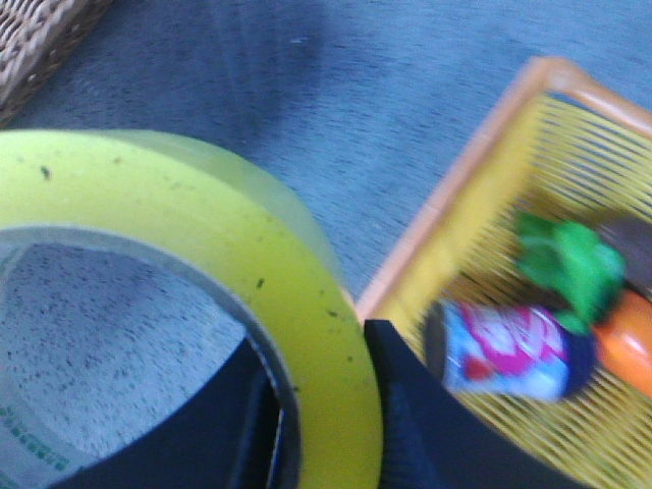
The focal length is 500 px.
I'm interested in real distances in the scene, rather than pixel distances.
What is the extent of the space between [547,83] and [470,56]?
9.2cm

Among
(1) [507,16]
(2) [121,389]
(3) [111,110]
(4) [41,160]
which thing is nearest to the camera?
(4) [41,160]

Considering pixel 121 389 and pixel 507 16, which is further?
pixel 507 16

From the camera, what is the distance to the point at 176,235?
0.231 feet

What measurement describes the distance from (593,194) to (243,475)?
30.5 centimetres

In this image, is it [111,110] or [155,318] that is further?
[111,110]

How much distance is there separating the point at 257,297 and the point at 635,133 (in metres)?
0.281

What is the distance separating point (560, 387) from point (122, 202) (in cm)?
25.2

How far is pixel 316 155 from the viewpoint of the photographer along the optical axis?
340 millimetres

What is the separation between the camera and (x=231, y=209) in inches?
2.81

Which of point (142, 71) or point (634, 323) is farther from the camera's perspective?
point (142, 71)

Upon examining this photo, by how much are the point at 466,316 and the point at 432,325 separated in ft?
0.061

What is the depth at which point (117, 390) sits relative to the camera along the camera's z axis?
31.2 cm

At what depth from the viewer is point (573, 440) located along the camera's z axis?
0.301m

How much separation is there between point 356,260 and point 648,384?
0.171m

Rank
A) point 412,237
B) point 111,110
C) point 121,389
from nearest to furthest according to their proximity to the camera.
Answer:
point 412,237
point 121,389
point 111,110

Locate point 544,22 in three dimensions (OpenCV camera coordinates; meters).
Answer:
(0.158, -0.150, 0.362)

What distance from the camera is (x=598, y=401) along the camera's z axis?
30.4 cm

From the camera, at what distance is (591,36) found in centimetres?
35.9

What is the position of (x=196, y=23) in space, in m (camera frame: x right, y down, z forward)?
(-0.089, -0.147, 0.355)

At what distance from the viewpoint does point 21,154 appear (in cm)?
6.7

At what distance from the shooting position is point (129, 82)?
0.345 meters

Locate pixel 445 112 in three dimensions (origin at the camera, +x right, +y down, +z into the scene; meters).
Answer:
(0.085, -0.083, 0.346)
